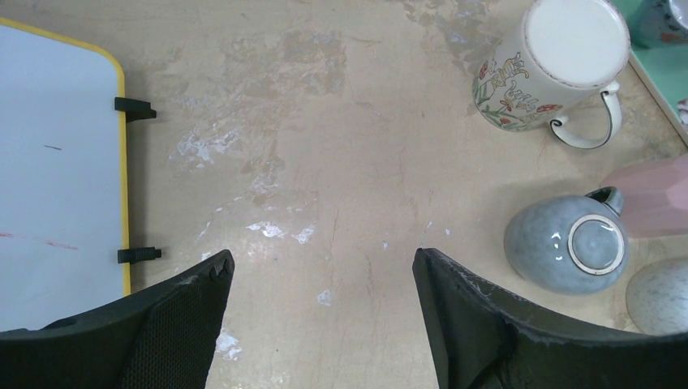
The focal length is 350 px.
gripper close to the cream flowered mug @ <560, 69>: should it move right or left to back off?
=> left
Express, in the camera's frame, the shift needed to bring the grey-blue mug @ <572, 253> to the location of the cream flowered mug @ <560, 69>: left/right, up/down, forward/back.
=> left by 1.0 cm, up by 16.1 cm, forward by 0.0 cm
